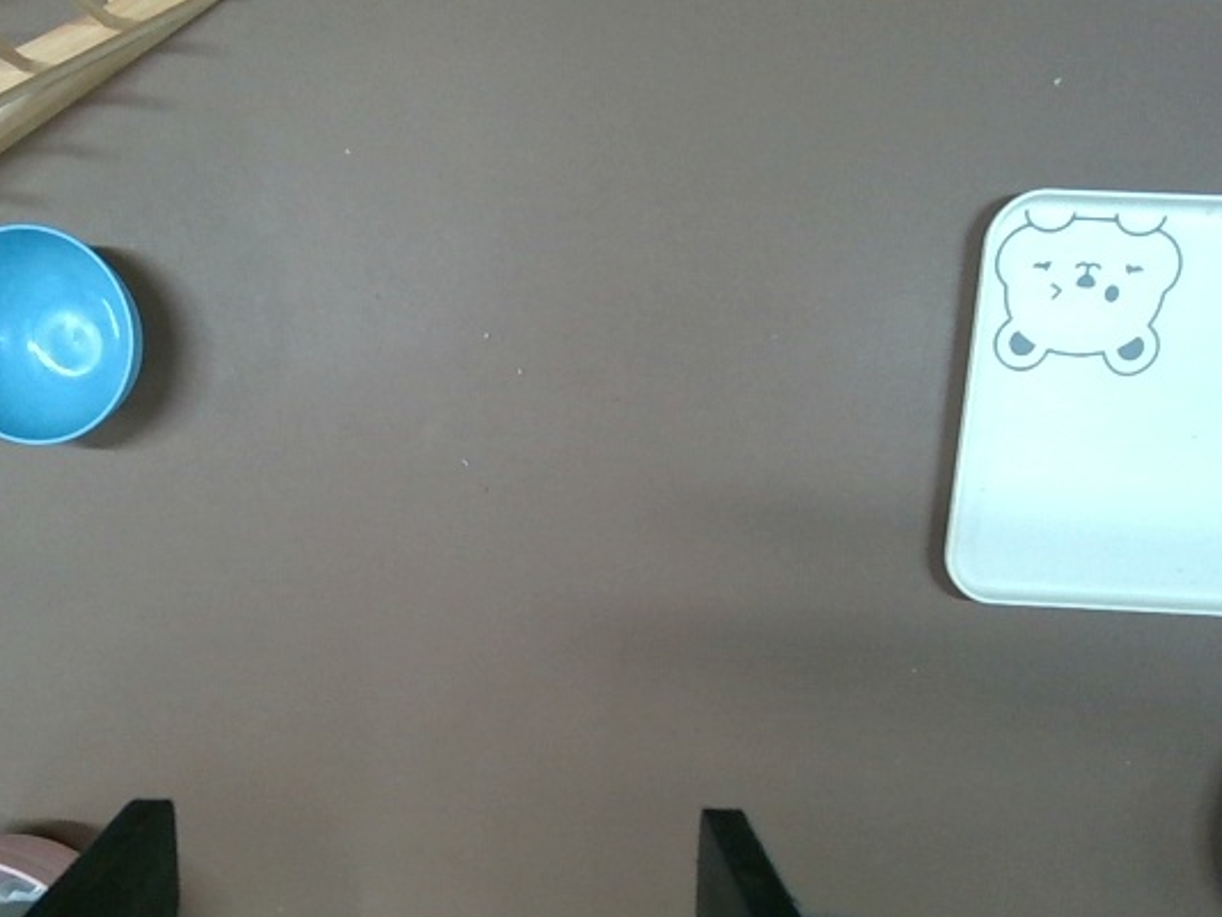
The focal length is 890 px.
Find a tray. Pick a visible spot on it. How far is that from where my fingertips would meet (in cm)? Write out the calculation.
Where the fingertips would meet: pixel (439, 857), depth ≈ 16.4 cm
Tray: pixel (1087, 489), depth ≈ 58.6 cm
Forward = object depth - fingertip depth = 58.6 - 16.4 = 42.2 cm
Right of the fingertips ≈ 40.4 cm
Down from the fingertips ≈ -8.4 cm
Total distance = √(forward² + right² + down²) = √(42.2² + 40.4² + (-8.4)²) = 59.0 cm
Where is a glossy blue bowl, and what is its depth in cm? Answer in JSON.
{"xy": [33, 317], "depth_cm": 58.4}
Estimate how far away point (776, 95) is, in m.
0.562
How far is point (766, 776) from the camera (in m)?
0.629
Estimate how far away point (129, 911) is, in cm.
13.2
